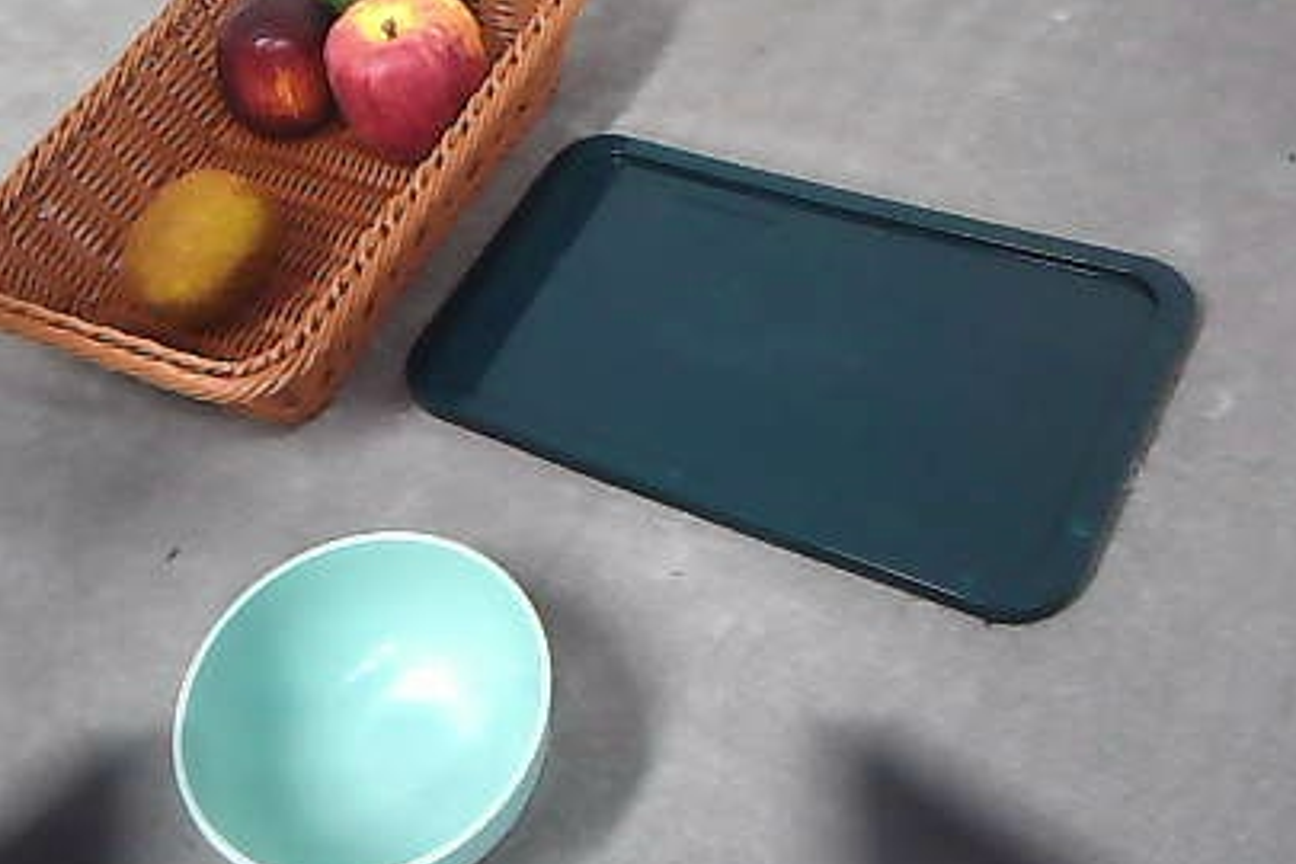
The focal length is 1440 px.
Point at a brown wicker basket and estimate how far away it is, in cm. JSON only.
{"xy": [78, 174], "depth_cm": 64.2}
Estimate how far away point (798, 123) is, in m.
0.63
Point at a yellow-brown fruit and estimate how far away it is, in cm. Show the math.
Pixel: (206, 241)
Edges: (150, 312), (251, 184)
Span in pixels = √((251 - 150)² + (312 - 184)²) = 163 px
Actual span ≈ 7.0 cm
Depth = focal length × actual span / span in pixels = 1440 × 7.0 / 163 = 61.8 cm
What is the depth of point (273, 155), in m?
0.68
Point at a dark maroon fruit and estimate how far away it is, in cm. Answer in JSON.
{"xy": [273, 56], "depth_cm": 64.6}
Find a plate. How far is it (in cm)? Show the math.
Pixel: (811, 366)
Edges: (494, 236), (1137, 463)
Span in pixels = √((1137 - 494)² + (463 - 236)²) = 682 px
Actual span ≈ 27.1 cm
Depth = focal length × actual span / span in pixels = 1440 × 27.1 / 682 = 57.2 cm
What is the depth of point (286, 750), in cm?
46.9
